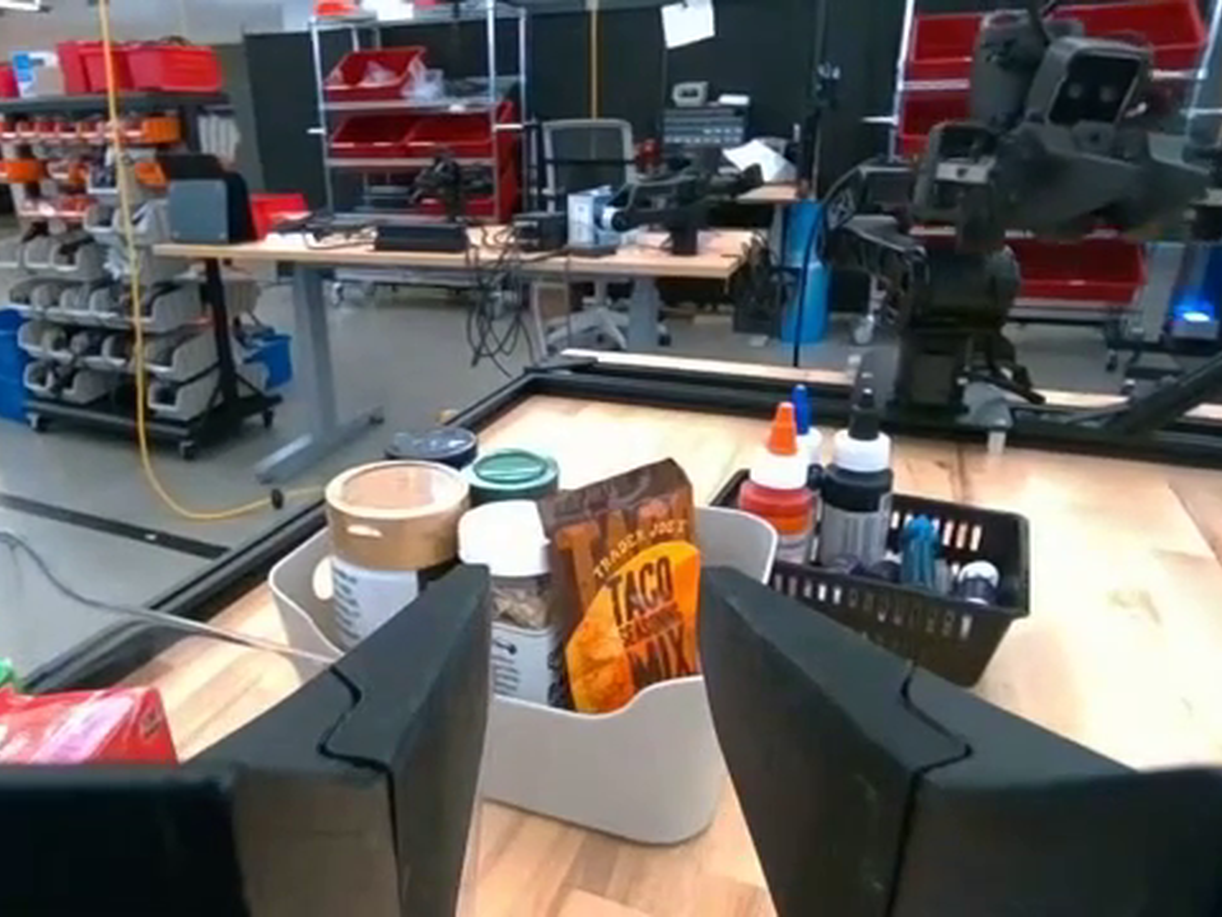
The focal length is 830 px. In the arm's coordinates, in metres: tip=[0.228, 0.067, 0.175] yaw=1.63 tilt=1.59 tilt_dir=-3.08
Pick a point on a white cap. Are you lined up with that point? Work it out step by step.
White cap: pixel (502, 543)
Spot straight below the gripper: below the image
Gap right in the image ≈ -0.020 m
Gap up in the image ≈ 0.176 m
Image right, in the arm's axes = (cos(yaw), sin(yaw)) = (cos(1.63), sin(1.63)) = (-0.059, 0.998)
Image up, in the arm's axes = (-sin(yaw), cos(yaw)) = (-0.998, -0.059)
Move = gap right × image right + gap up × image up = -0.020 × (-0.059, 0.998) + 0.176 × (-0.998, -0.059) = (-0.174, -0.030) m
Target = tip + move = (0.228, 0.067) + (-0.174, -0.030) = (0.054, 0.037) m
Distance to move = √((-0.174)² + (-0.030)²) = 0.177 m
Lined up (within 0.02 m)? 0.177 ≥ 0.02, so no
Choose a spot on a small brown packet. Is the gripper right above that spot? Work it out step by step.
Small brown packet: pixel (622, 533)
Spot straight below the gripper: below the image
Gap right in the image ≈ 0.025 m
Gap up in the image ≈ 0.188 m
Image right, in the arm's axes = (cos(yaw), sin(yaw)) = (cos(1.63), sin(1.63)) = (-0.059, 0.998)
Image up, in the arm's axes = (-sin(yaw), cos(yaw)) = (-0.998, -0.059)
Move = gap right × image right + gap up × image up = 0.025 × (-0.059, 0.998) + 0.188 × (-0.998, -0.059) = (-0.189, 0.014) m
Target = tip + move = (0.228, 0.067) + (-0.189, 0.014) = (0.039, 0.081) m
Distance to move = √((-0.189)² + 0.014²) = 0.190 m
Lined up (within 0.02 m)? 0.190 ≥ 0.02, so no
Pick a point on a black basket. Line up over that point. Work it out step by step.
Black basket: pixel (938, 627)
Spot straight below the gripper: below the image
Gap right in the image ≈ 0.175 m
Gap up in the image ≈ 0.229 m
Image right, in the arm's axes = (cos(yaw), sin(yaw)) = (cos(1.63), sin(1.63)) = (-0.059, 0.998)
Image up, in the arm's axes = (-sin(yaw), cos(yaw)) = (-0.998, -0.059)
Move = gap right × image right + gap up × image up = 0.175 × (-0.059, 0.998) + 0.229 × (-0.998, -0.059) = (-0.239, 0.161) m
Target = tip + move = (0.228, 0.067) + (-0.239, 0.161) = (-0.011, 0.228) m
Distance to move = √((-0.239)² + 0.161²) = 0.288 m
Lined up before the move (within 0.02 m)? 0.288 ≥ 0.02, so no
